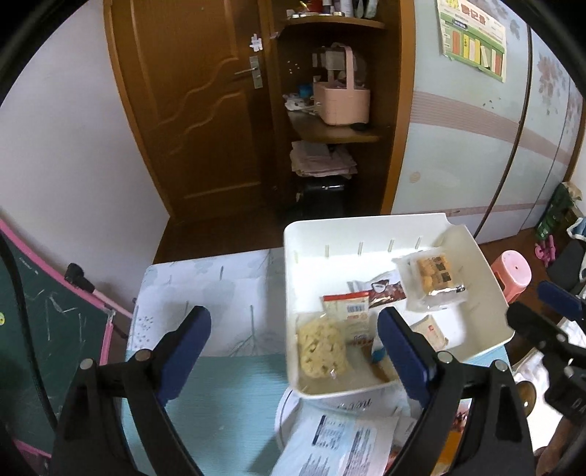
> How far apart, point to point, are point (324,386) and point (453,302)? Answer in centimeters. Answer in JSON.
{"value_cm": 23.5}
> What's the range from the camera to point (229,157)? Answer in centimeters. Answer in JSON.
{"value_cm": 124.5}
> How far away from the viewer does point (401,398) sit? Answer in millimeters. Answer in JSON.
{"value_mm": 226}
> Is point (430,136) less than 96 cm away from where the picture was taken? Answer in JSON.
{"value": true}
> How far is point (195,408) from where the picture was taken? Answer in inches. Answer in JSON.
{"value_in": 9.3}
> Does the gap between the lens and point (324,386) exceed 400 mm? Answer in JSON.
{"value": false}
